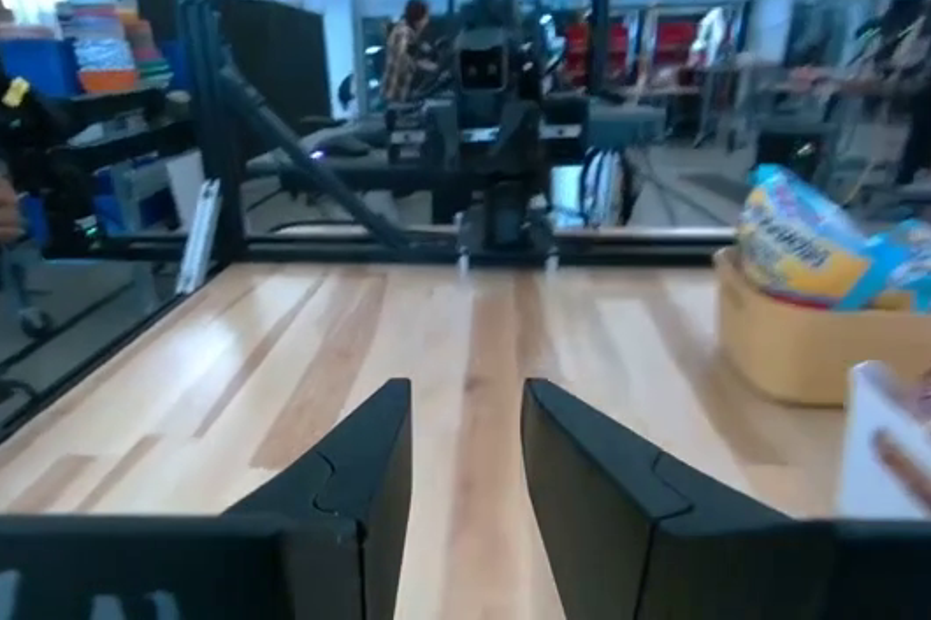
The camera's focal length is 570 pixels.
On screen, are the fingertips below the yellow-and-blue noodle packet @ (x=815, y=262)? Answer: yes
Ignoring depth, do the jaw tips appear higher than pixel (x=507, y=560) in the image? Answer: yes
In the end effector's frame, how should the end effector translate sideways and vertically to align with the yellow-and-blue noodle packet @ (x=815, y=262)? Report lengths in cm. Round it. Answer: 26 cm to the right / 5 cm down
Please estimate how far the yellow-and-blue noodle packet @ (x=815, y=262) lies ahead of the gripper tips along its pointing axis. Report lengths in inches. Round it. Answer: 11 in
